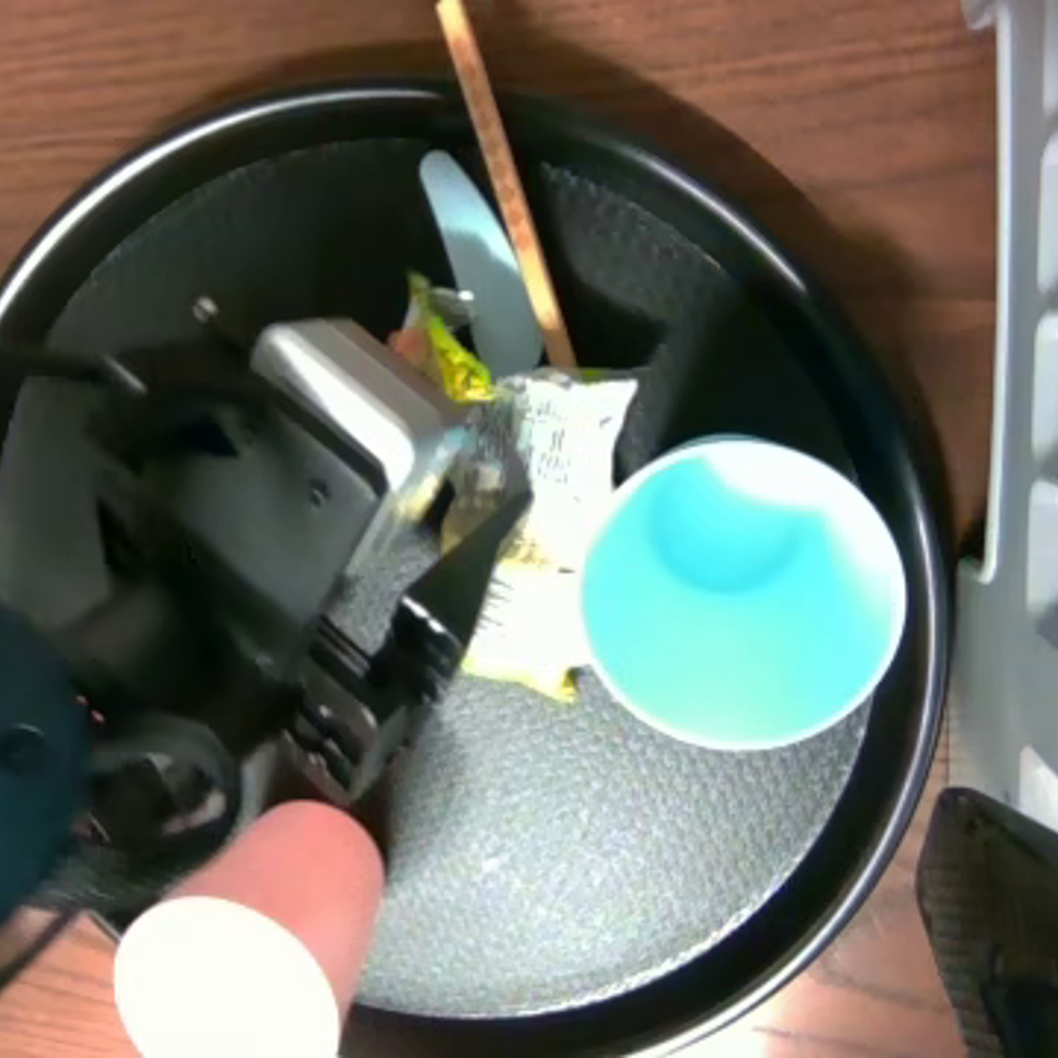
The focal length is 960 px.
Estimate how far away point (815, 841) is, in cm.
32.1
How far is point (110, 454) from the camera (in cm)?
22.2
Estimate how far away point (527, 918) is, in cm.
35.7
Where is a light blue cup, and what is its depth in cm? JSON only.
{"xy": [742, 574], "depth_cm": 29.7}
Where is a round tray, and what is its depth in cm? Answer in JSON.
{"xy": [630, 868], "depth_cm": 34.2}
